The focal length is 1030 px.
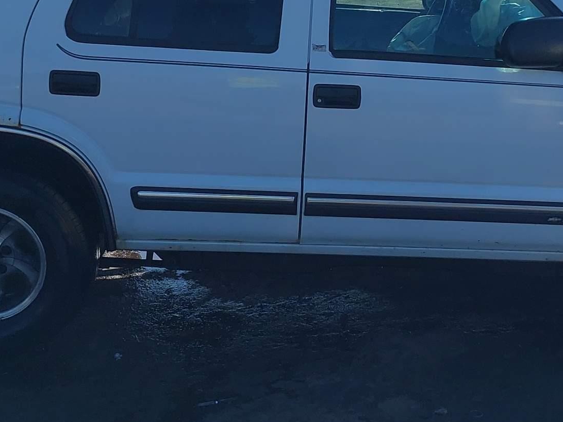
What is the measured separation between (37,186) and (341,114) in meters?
1.36

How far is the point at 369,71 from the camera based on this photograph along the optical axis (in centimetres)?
437

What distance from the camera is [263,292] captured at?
5.66m

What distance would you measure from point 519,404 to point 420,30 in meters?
1.70

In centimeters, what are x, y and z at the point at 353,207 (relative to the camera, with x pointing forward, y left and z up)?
(454, -32, 2)

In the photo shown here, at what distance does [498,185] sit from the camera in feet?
14.8

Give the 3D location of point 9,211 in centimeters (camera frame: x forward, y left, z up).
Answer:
(460, 118, 0)

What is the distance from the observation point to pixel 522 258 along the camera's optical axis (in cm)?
468

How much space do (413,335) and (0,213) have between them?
2003 mm

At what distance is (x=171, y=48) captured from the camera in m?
4.41

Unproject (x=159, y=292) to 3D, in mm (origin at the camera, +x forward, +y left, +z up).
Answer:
(5678, 652, -432)

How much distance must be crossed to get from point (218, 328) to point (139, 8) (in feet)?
5.43

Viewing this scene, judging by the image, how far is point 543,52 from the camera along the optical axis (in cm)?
423

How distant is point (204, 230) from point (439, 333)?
1.29m

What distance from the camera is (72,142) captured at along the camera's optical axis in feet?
14.7

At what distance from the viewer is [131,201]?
4.59 meters

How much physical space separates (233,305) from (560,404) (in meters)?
1.85

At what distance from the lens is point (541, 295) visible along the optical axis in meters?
5.52
